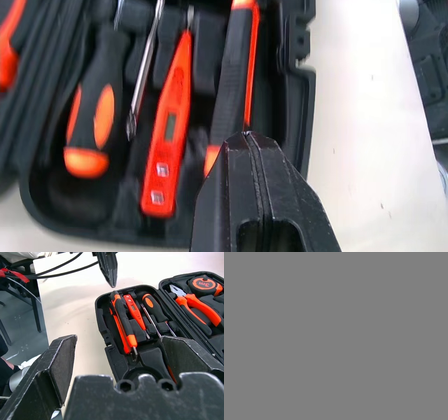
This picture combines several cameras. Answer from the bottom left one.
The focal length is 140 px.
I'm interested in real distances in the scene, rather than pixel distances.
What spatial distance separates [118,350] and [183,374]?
0.176 m

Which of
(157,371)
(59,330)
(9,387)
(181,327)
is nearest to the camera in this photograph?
(157,371)

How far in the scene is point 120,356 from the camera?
215 mm

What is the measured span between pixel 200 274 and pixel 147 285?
0.133 m

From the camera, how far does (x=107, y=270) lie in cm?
24.9

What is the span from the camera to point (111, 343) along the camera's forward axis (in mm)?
228

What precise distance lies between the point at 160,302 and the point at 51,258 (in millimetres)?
460

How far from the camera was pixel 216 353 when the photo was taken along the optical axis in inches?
8.02

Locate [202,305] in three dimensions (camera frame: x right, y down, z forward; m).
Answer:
(0.174, -0.056, 0.258)

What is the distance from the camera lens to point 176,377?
82 mm

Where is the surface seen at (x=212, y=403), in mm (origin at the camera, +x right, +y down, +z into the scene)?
(33, 22, 44)

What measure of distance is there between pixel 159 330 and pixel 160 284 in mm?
130

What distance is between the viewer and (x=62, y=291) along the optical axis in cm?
38.5

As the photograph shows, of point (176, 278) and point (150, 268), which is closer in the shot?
point (176, 278)

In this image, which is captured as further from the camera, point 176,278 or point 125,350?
point 176,278

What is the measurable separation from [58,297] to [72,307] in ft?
0.206

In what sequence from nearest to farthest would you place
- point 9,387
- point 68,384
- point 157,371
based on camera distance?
1. point 68,384
2. point 157,371
3. point 9,387

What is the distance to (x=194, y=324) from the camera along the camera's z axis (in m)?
0.233

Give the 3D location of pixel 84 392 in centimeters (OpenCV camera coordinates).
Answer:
(-0.9, 2.0, 4.9)

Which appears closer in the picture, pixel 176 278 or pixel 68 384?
pixel 68 384

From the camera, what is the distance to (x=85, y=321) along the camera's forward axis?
12.01 inches

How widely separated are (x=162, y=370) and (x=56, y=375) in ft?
0.551

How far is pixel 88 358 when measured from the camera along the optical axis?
0.249m
